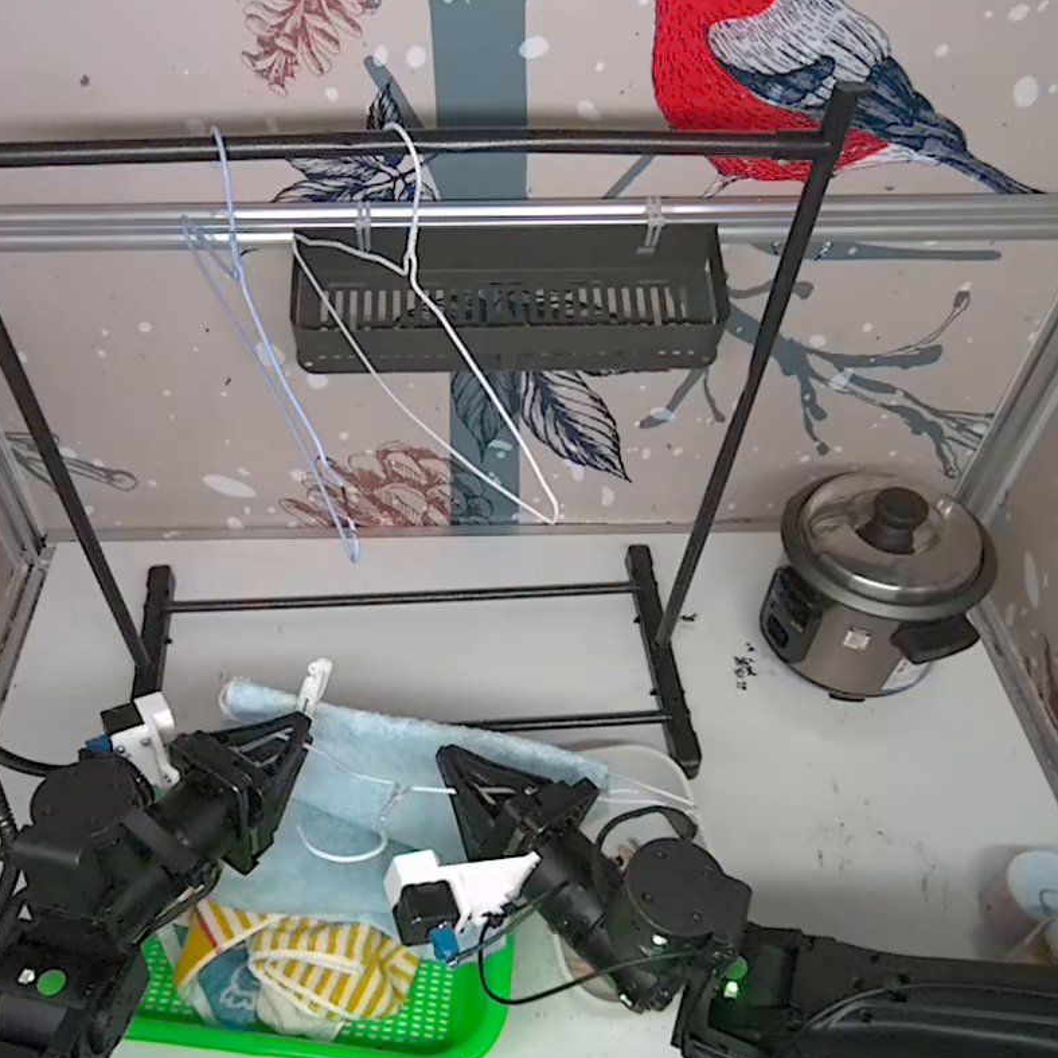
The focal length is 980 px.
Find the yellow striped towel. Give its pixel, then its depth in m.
(332, 972), 0.821 m
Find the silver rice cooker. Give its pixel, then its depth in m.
(883, 573), 0.948 m
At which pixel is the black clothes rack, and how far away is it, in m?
(362, 118), 0.912 m
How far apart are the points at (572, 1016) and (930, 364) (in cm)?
80.2
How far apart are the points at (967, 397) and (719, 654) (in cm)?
41.8
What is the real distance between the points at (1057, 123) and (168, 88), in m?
0.812
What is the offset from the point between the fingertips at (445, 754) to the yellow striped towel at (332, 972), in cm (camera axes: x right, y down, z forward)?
-9.5, 20.2, 13.4
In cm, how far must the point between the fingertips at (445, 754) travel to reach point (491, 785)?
3.8
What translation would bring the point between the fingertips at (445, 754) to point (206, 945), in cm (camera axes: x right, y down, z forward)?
-19.9, 17.7, 12.7
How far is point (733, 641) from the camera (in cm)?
112.1
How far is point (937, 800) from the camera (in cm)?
99.2
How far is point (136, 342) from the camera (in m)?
1.081
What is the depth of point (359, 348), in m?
0.849
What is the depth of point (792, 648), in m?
1.031
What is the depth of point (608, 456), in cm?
121.6
